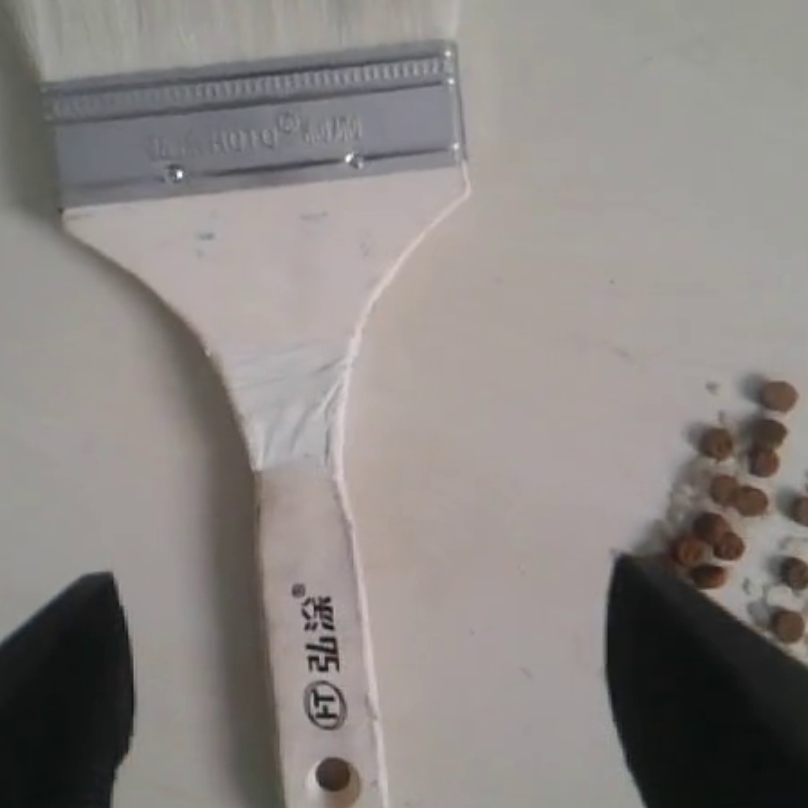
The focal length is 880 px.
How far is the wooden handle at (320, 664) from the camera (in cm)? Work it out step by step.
Real span ≈ 2.4 cm
Endpoints: (272, 670), (370, 659)
Span in pixels = √((370 - 272)² + (670 - 659)²) = 99 px
Depth = focal length × real span / span in pixels = 880 × 2.4 / 99 = 21.3 cm
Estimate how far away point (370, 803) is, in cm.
22.1
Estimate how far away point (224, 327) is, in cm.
21.2
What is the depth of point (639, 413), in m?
0.222
